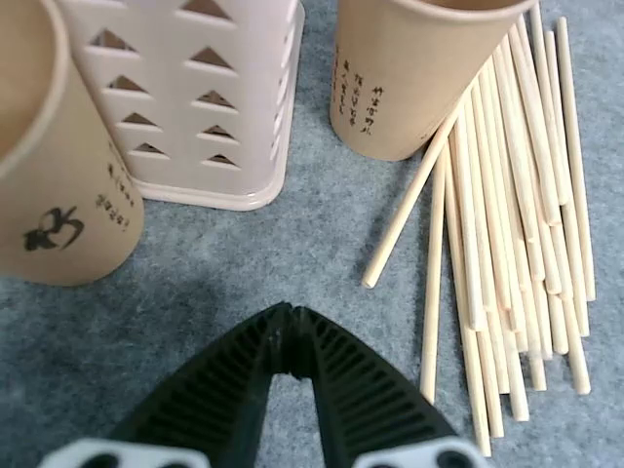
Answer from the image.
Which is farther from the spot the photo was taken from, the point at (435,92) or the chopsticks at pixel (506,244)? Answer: the chopsticks at pixel (506,244)
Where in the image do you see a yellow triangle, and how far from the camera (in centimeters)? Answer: not found
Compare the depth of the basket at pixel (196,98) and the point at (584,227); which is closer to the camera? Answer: the basket at pixel (196,98)
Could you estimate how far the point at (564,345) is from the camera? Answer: 17.5 centimetres
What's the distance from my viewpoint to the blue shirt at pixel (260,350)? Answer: not visible
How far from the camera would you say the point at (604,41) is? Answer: 28.2 centimetres
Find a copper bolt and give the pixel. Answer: no copper bolt in view
